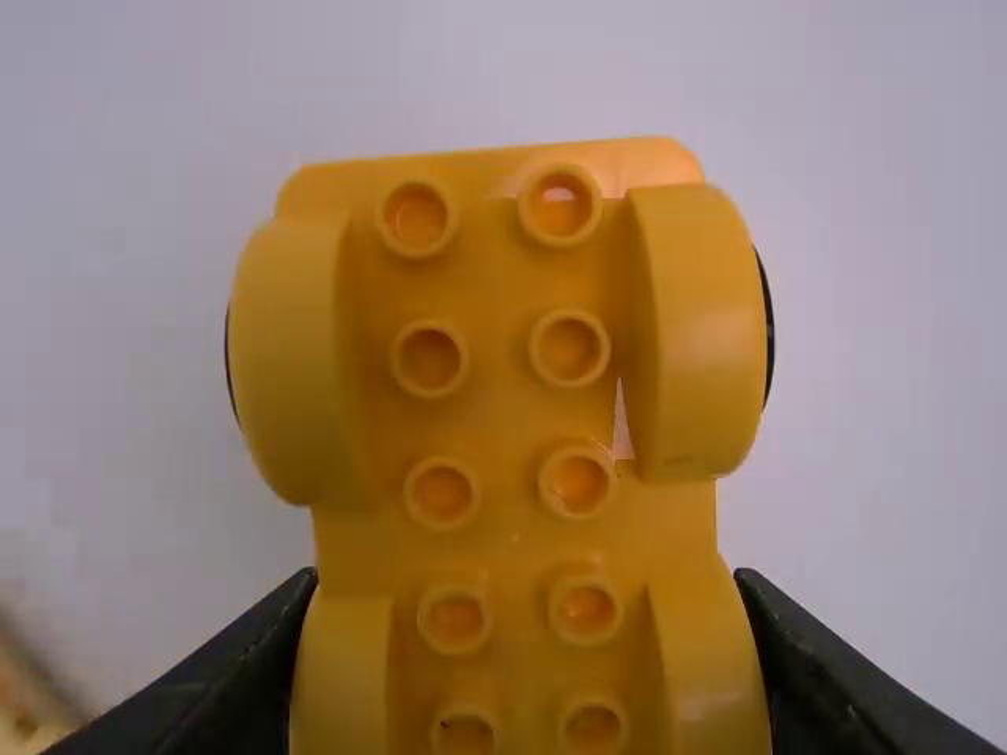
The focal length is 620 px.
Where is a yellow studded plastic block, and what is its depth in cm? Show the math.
Location: (446, 315)
Endpoints: (251, 450), (750, 446)
Span in the image = sqrt((750 - 251)^2 + (450 - 446)^2) = 499 px
Physical span: about 6.0 cm
Distance from the camera = focal length * physical span / span in the image = 620 * 6.0 / 499 = 7.5 cm
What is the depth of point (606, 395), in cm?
7.6
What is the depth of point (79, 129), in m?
0.21
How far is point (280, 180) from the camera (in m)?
0.21
